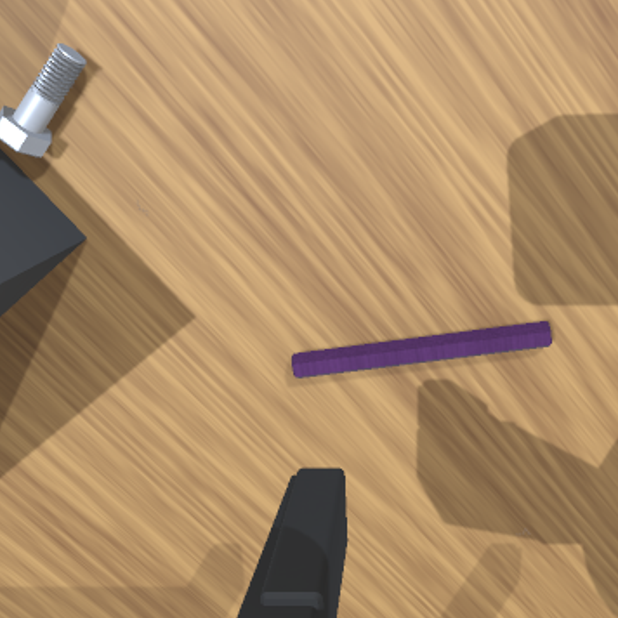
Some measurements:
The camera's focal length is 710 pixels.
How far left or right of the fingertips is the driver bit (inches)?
0.7 inches left

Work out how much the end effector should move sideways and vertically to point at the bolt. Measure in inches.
3.7 inches left, then 2.1 inches up

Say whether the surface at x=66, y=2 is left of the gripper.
yes

